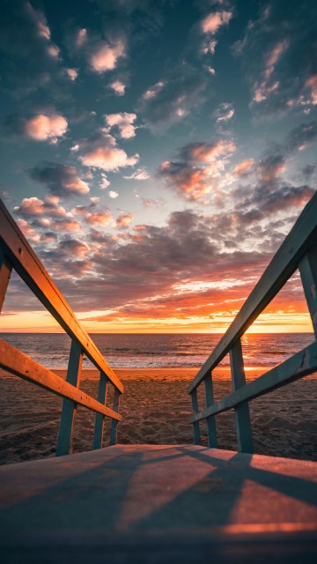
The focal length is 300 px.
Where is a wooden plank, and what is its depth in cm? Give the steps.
Pixel: (69, 403)
Edge pixels: (62, 456), (77, 342)
Span in the image = √((77 - 62)² + (456 - 342)²) = 115 px
Physical span ≈ 90.0 cm
Depth = focal length · physical span / span in the image = 300 · 90.0 / 115 = 234.8 cm
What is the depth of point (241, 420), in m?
2.24
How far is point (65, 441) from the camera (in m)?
2.35
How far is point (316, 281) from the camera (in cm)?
140.8
